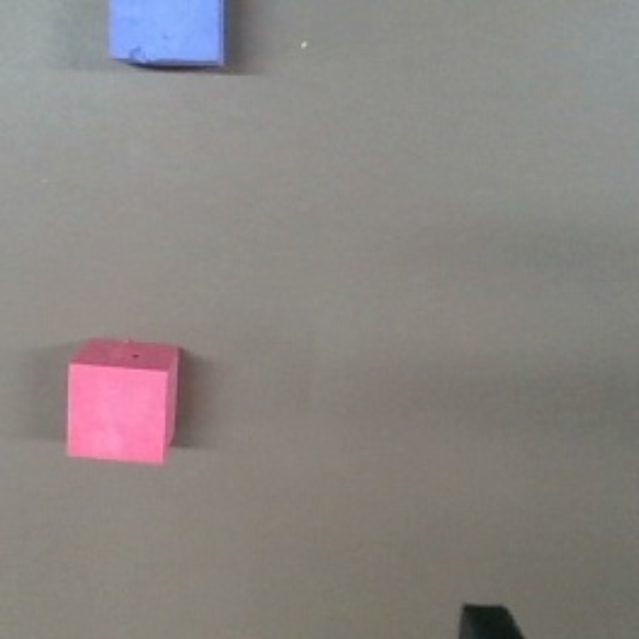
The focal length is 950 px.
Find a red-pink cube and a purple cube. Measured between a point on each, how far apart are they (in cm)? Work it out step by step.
Red-pink cube: pixel (122, 402), depth: about 56.8 cm
Purple cube: pixel (164, 8), depth: about 51.8 cm
Difference in the image plane: about 22.4 cm
Depth difference = 56.8 - 51.8 = 5.0 cm
Straight-line distance = sqrt(difference in the image plane^2 + depth difference^2) = sqrt(22.4^2 + 5.0^2) = 23.0 cm
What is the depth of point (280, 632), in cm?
65.5
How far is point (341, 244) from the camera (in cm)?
60.0
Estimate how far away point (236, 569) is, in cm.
64.7
